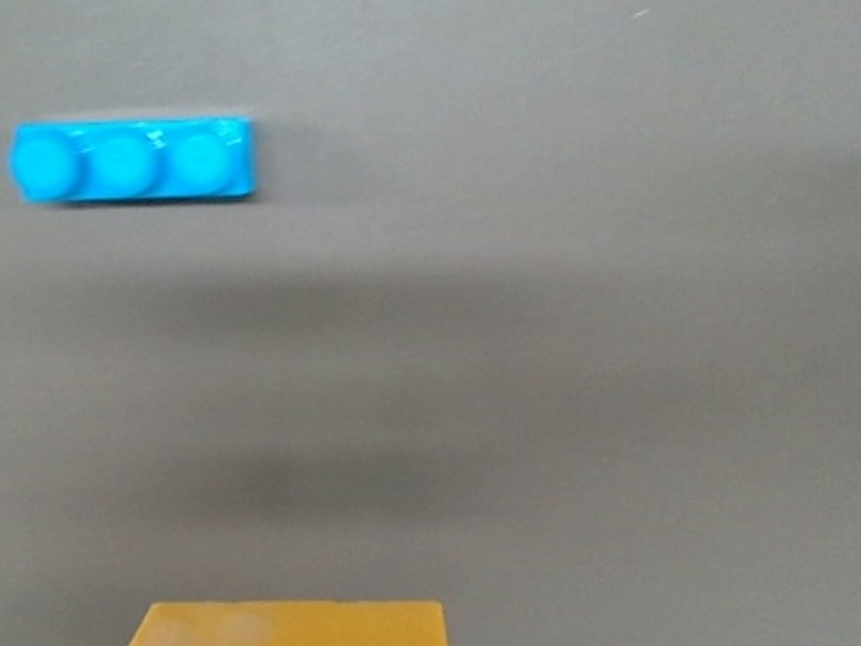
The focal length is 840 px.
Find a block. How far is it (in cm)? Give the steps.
Position in the image: (179, 158)
Opposite edges: (11, 163), (252, 157)
Span in the image = √((252 − 11)² + (163 − 157)²) = 241 px
True span ≈ 9.6 cm
Depth = focal length × true span ÷ span in the image = 840 × 9.6 ÷ 241 = 33.5 cm
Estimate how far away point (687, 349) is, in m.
0.41
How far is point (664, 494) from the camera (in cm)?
43.1
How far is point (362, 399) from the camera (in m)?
0.41
